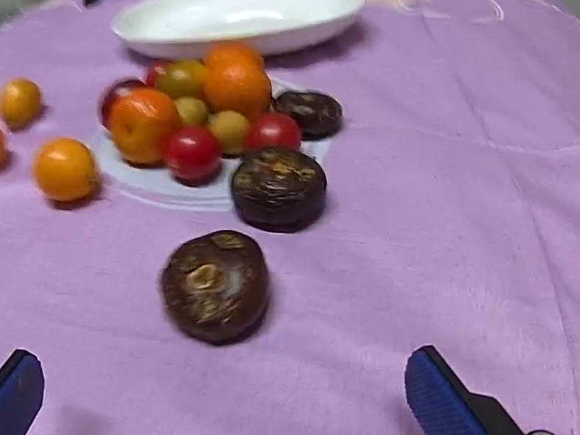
If I'm looking through this camera, how far away is the tomato located at [190, 149]?
0.220 m

What would you say the width of the tomato located at [190, 149] is?
0.029 m

Give me the range from the camera to the white oval plate located at [274, 15].
0.441 m

